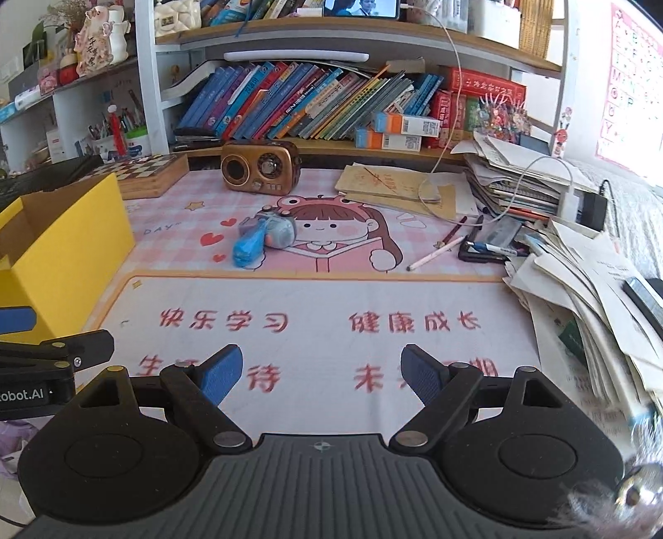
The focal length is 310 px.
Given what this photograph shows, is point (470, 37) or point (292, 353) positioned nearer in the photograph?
point (292, 353)

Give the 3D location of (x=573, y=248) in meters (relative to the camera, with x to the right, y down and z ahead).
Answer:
(0.361, -0.039, 0.330)

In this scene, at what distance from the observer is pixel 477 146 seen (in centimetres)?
53.0

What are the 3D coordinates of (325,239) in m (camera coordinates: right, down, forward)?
(0.006, -0.049, 0.416)

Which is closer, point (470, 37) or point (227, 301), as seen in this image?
point (227, 301)

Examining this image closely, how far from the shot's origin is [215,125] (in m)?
0.665

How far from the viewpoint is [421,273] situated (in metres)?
0.360

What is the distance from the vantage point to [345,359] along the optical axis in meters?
0.266

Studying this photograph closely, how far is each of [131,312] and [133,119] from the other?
0.780m

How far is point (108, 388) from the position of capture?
0.228ft

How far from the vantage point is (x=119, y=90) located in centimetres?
75.9

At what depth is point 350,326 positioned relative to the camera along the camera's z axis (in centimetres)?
29.7

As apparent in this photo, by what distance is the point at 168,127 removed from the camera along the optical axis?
0.624 metres

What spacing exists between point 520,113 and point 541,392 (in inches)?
30.54

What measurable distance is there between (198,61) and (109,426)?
994 mm

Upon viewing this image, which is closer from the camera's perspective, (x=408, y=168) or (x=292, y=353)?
(x=292, y=353)

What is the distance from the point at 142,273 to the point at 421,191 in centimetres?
47.0

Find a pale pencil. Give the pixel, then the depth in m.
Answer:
(435, 253), 0.386 m

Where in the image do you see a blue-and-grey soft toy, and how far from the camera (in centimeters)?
(261, 236), 36.4 centimeters

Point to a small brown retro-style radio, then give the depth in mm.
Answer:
(260, 167), 493 mm
